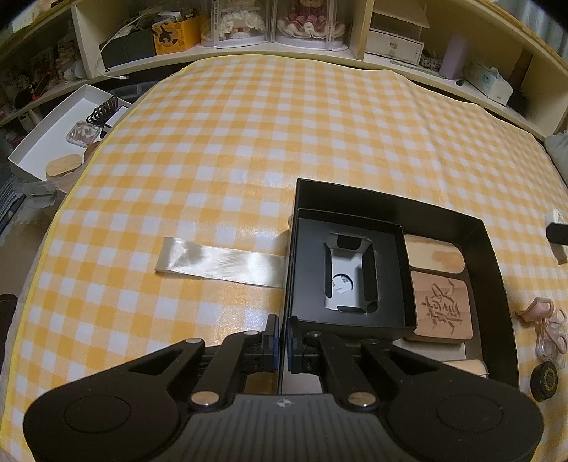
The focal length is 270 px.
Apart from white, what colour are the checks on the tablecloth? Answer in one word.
Yellow
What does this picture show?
A black gripper is over a table with a checked cloth, where a large open black box holds a smaller black box and some wooden pieces, with a shiny strip lying beside it.
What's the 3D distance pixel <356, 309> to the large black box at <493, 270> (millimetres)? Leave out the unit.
148
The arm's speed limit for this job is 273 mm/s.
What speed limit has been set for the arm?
The arm's speed limit is 273 mm/s.
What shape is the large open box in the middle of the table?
Rectangular
